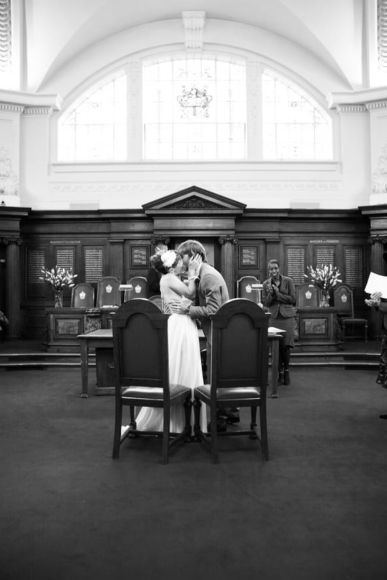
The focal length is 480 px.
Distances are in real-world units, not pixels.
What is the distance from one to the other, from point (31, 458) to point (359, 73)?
37.8 ft

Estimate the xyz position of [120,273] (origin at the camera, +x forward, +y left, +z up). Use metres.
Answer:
(11.22, 1.69, 0.38)

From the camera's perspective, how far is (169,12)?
38.8 ft

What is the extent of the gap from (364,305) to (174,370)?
331 inches

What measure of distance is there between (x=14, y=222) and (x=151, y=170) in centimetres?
337

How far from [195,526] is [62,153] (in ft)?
36.1

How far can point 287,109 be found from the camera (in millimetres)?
12155

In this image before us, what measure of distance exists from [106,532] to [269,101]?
11.6 metres

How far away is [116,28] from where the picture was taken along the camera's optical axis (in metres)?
12.0

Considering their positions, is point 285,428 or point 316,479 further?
point 285,428

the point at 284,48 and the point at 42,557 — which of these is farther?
the point at 284,48

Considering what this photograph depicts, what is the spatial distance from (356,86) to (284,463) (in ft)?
35.0

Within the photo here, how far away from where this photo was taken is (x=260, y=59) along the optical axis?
39.8ft

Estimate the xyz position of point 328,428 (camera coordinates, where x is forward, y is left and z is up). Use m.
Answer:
(4.42, -1.24, -1.28)

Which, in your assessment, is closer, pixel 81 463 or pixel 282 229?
pixel 81 463

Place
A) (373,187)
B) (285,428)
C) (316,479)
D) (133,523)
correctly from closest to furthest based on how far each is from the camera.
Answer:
(133,523) < (316,479) < (285,428) < (373,187)

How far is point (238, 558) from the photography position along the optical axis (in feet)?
7.12

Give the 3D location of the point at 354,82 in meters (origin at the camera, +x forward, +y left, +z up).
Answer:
(11.59, -3.86, 4.97)

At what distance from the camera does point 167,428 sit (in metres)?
3.52

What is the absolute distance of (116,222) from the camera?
1120 centimetres

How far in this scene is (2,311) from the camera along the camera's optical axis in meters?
10.9

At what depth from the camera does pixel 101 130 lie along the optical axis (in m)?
12.0

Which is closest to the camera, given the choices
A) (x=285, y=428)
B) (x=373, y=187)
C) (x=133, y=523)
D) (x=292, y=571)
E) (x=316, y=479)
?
(x=292, y=571)
